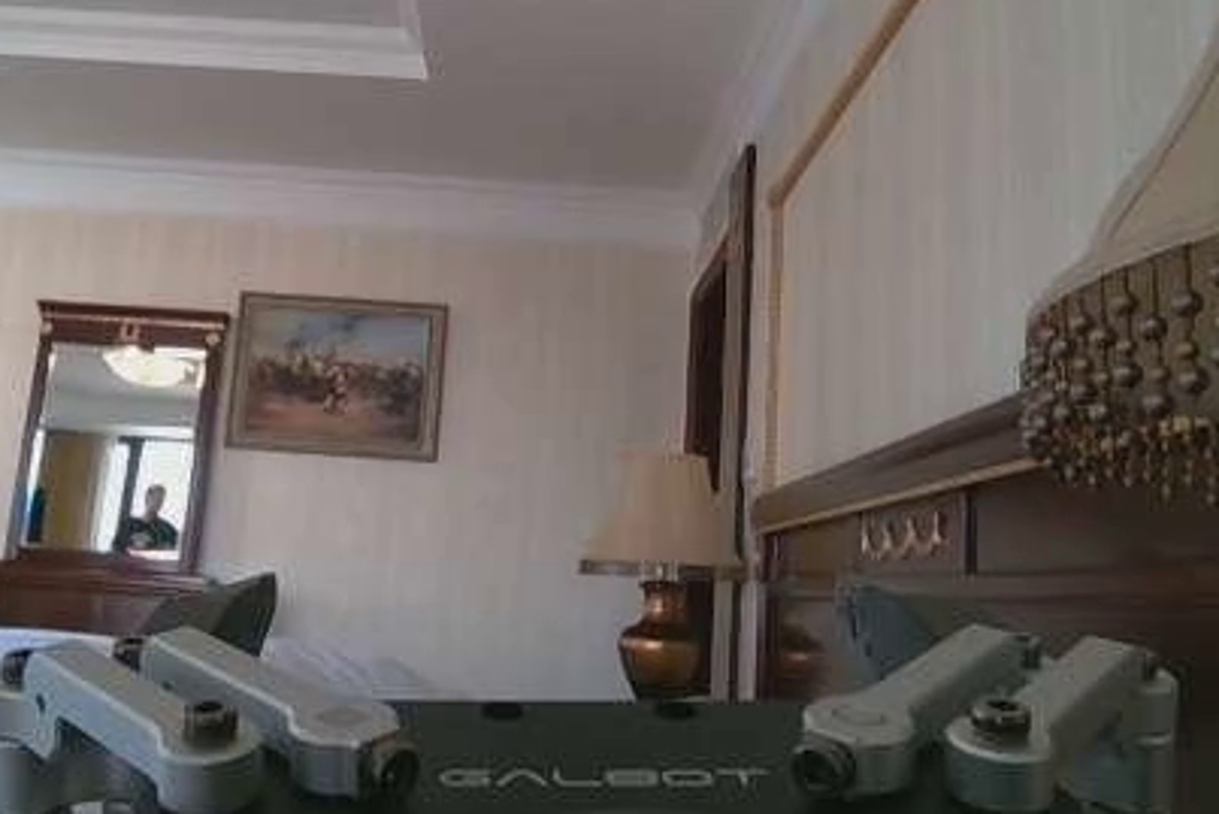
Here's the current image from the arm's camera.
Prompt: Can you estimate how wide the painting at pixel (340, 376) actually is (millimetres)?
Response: 780 millimetres

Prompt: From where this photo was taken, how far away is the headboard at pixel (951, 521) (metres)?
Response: 1.496 metres

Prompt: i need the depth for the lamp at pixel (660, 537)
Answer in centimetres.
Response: 295.5 centimetres

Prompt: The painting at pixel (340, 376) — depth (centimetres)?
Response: 448.6 centimetres

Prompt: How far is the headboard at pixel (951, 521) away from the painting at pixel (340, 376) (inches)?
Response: 126.6 inches

